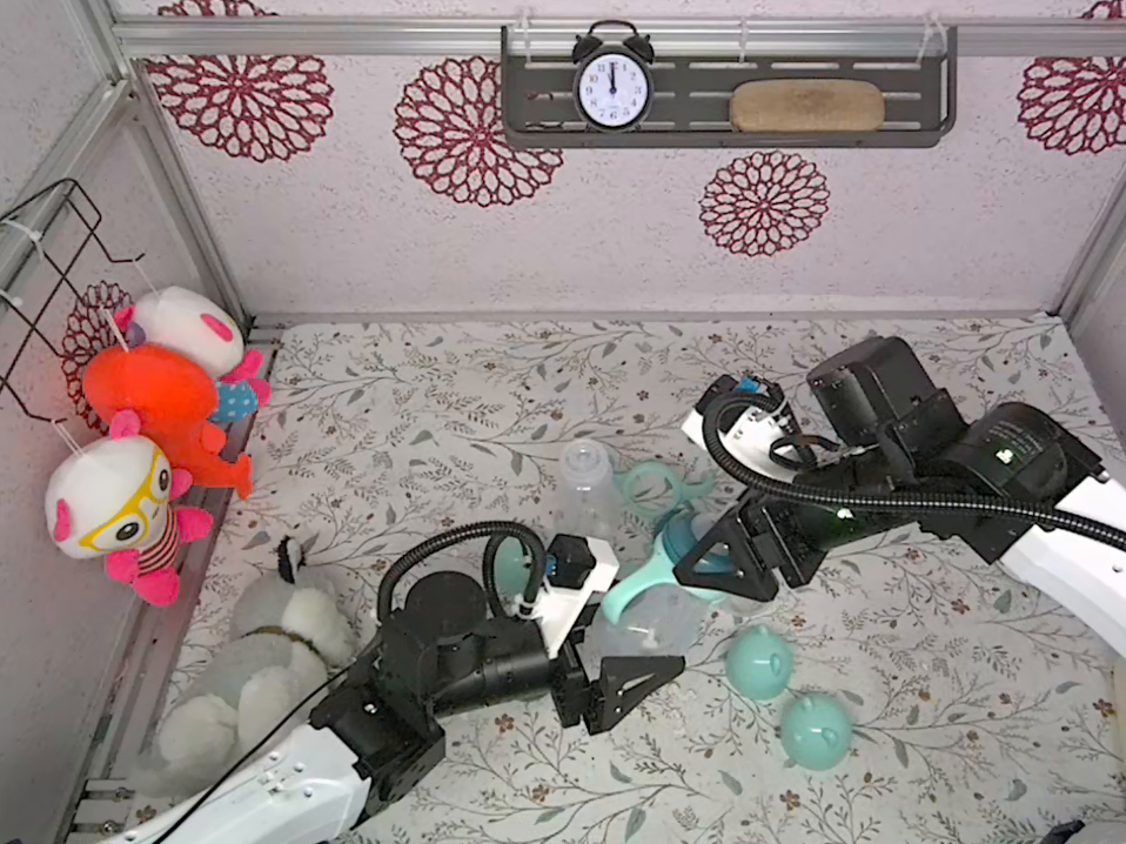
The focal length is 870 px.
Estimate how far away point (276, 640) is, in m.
0.833
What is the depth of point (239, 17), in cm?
93.8
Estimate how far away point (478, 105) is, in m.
1.030
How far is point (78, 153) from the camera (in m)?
0.877
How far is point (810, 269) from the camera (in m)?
1.236
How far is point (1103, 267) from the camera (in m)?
1.184
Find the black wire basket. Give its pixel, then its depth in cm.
(9, 322), 76.7 cm
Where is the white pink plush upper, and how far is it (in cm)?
(182, 320), 95.5 cm
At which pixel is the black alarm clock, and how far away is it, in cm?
(611, 79), 91.4 cm
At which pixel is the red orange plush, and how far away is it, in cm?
(173, 408), 91.3 cm
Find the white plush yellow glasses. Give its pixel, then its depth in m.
(114, 500), 0.807 m
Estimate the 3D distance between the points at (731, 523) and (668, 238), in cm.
67.5
